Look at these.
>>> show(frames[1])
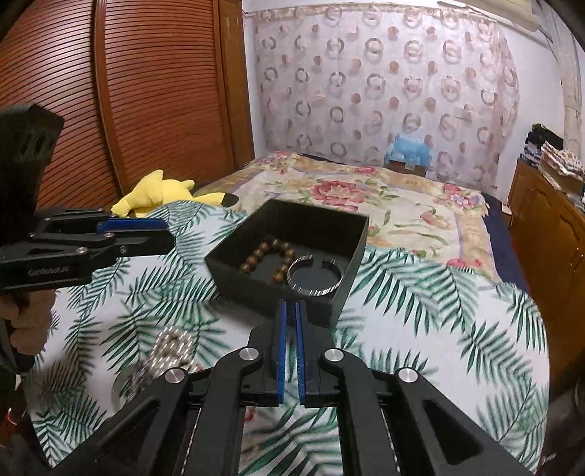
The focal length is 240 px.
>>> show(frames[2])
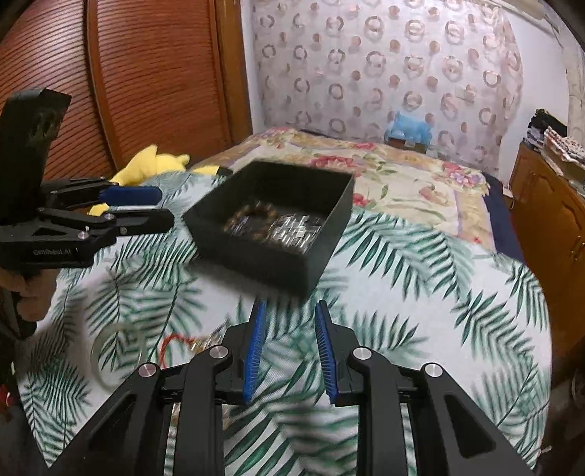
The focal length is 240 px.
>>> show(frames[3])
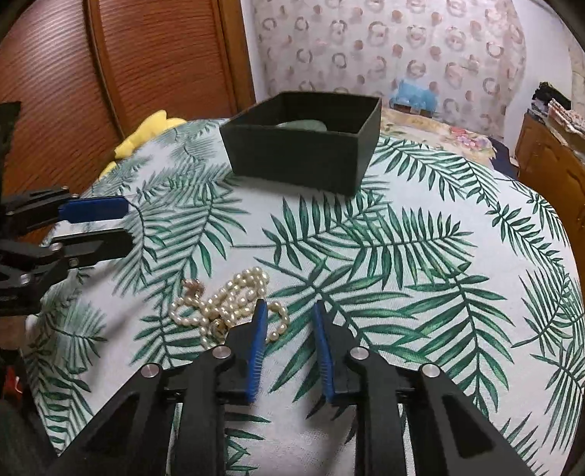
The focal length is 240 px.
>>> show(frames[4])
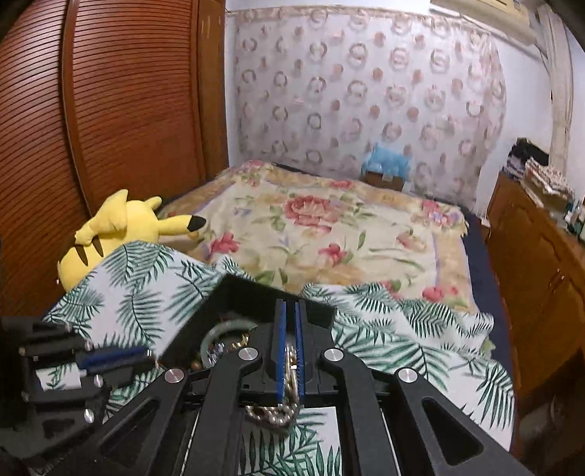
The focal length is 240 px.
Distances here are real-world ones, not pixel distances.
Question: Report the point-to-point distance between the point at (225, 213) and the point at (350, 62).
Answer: 1.534 metres

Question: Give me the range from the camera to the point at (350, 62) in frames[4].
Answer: 1.437 metres

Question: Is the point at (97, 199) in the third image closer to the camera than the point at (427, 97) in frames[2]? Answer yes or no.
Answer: yes

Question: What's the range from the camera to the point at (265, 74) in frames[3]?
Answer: 1.929 metres

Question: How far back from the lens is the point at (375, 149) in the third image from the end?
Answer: 1.190 metres

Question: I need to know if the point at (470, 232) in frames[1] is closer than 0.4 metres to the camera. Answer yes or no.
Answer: no

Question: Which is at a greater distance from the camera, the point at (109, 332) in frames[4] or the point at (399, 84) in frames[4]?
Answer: the point at (399, 84) in frames[4]

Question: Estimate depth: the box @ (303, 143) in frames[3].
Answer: 0.174 metres

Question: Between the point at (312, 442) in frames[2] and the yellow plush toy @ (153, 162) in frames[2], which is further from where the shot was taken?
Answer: the yellow plush toy @ (153, 162) in frames[2]

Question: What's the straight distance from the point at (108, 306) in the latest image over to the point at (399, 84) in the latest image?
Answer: 2.027 metres

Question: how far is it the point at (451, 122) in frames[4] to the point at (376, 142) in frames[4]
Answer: 0.666 metres

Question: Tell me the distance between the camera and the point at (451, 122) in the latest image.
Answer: 1.355 metres

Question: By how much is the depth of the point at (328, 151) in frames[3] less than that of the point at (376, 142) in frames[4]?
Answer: 1.572 metres

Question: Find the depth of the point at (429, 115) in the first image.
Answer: 1.479 metres

